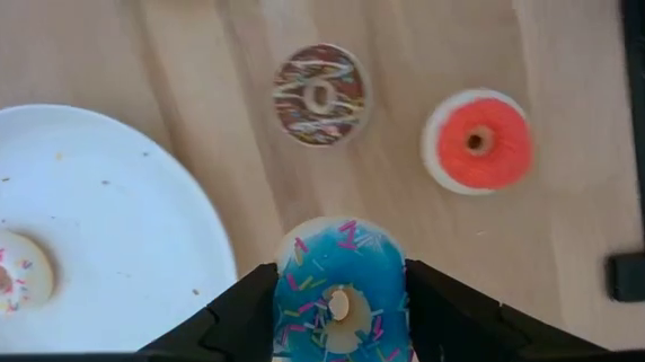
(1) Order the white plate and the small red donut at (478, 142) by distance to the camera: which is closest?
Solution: the small red donut
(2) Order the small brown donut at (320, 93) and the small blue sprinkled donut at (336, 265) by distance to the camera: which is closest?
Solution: the small blue sprinkled donut
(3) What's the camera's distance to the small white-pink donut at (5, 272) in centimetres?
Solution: 20.8 centimetres
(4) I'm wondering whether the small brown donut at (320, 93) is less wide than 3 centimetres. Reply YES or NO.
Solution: NO
